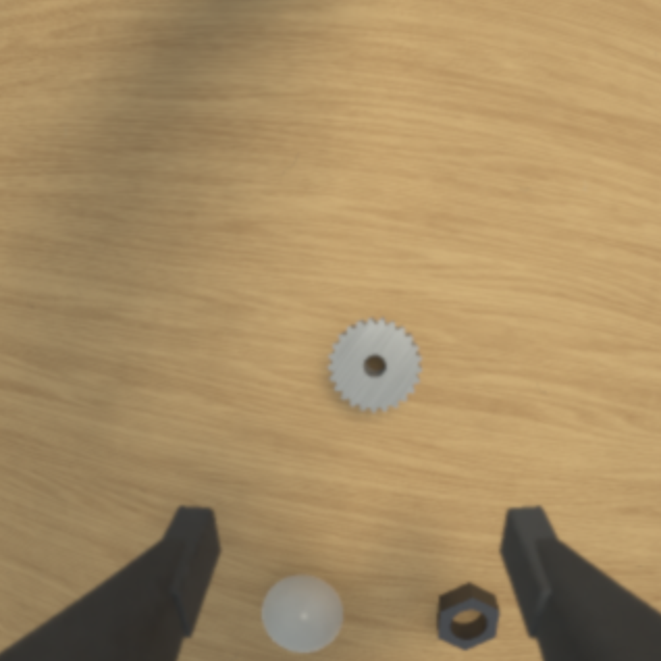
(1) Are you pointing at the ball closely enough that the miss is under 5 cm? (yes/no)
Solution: no
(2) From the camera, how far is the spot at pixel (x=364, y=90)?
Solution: The spot at pixel (x=364, y=90) sits about 23.7 cm away.
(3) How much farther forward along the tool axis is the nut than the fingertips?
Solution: 9.4 cm forward.
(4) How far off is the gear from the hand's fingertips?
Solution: approx 11.8 cm
